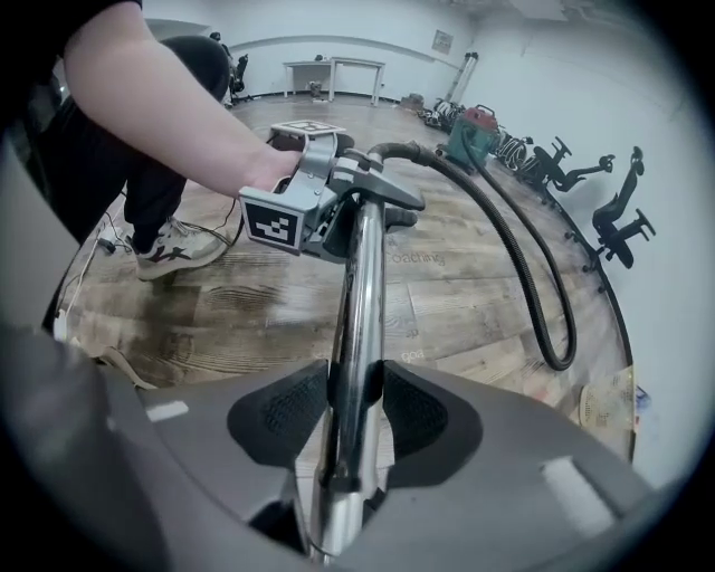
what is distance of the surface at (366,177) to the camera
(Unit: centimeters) 14.9 centimeters
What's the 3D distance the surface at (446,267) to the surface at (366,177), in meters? 0.417 meters
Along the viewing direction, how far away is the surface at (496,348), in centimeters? 35.9 centimeters
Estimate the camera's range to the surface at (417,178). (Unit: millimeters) 745 millimeters
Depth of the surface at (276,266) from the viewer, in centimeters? 39.3 centimeters
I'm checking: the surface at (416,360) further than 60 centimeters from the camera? no
